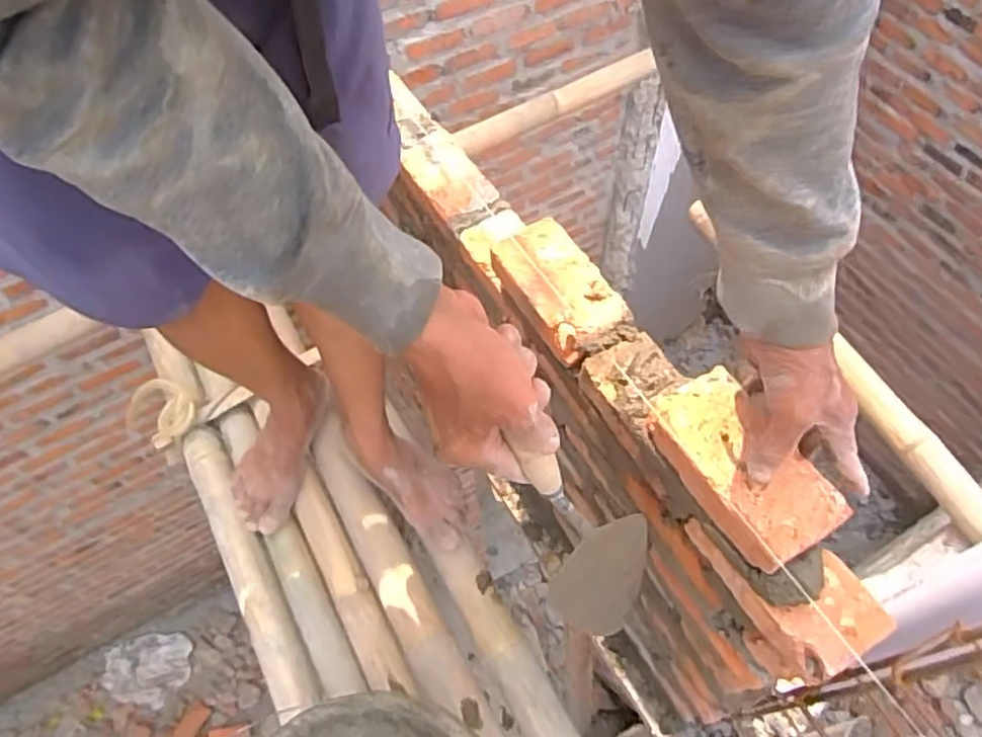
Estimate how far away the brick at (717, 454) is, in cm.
55.0
